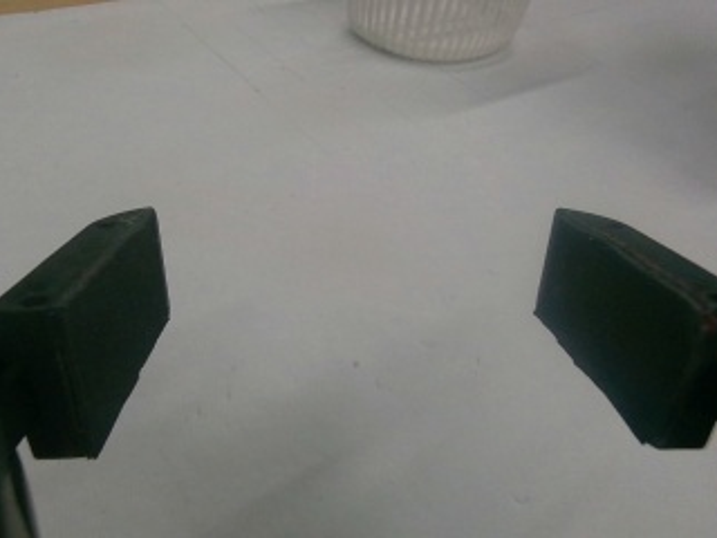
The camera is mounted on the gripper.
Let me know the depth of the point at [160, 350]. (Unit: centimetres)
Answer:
15.4 centimetres
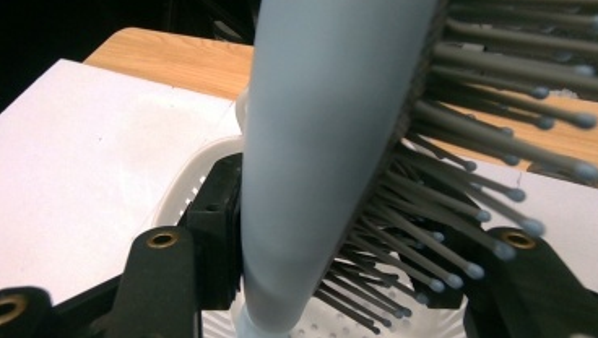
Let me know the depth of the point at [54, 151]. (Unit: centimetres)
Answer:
34.2 centimetres
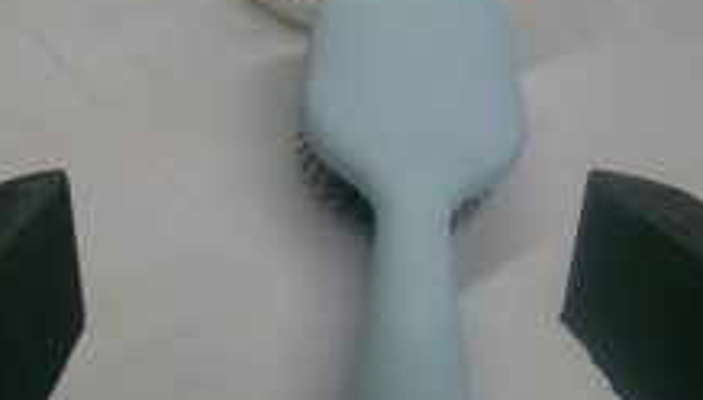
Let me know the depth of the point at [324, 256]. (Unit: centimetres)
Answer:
21.7 centimetres
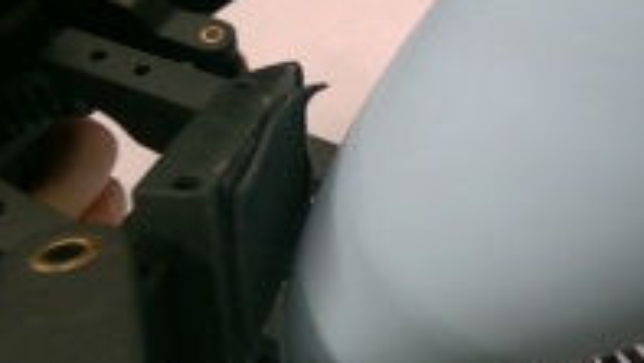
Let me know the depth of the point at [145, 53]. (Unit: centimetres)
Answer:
15.5 centimetres
